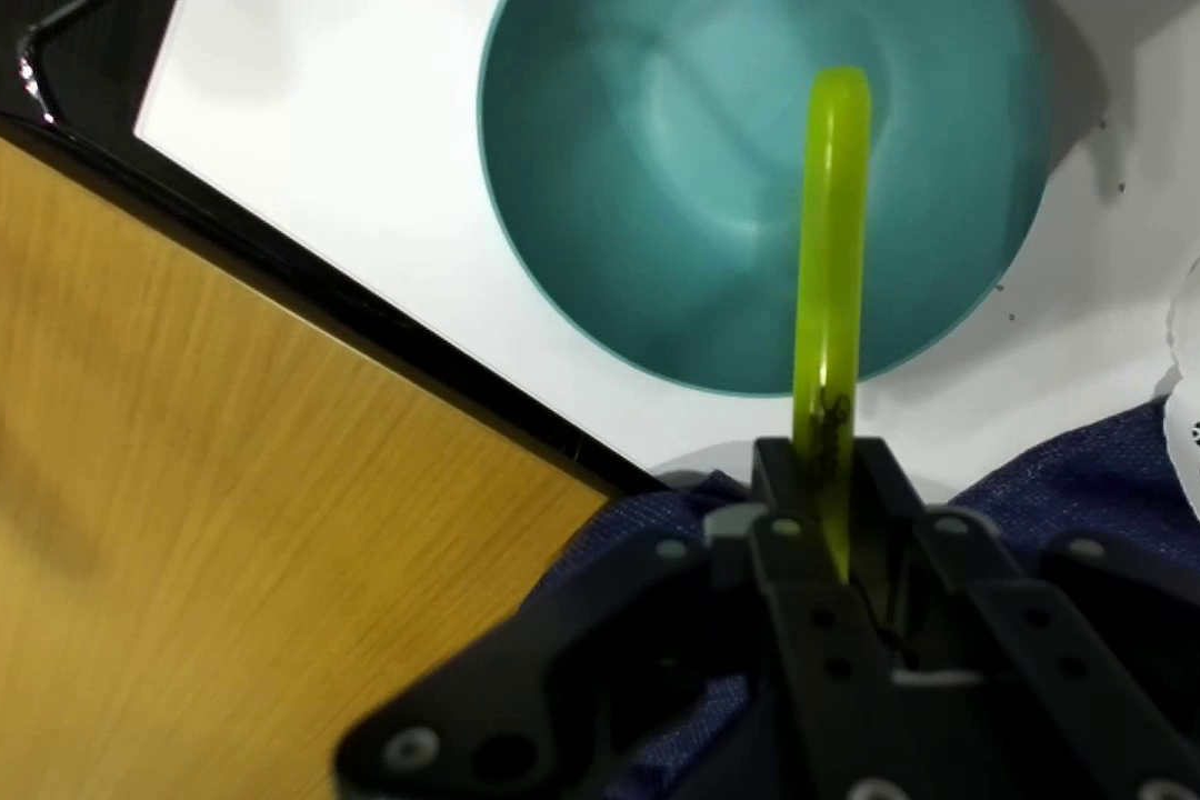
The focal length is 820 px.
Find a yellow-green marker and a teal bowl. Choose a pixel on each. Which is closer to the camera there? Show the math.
Yellow-green marker: pixel (838, 118), depth ≈ 14.5 cm
Teal bowl: pixel (646, 92), depth ≈ 29.8 cm
Compare the depths: 14.5 < 29.8
Closer to the camera: yellow-green marker
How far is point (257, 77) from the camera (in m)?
0.313
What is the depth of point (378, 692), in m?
0.527
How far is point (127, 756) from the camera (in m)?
0.638
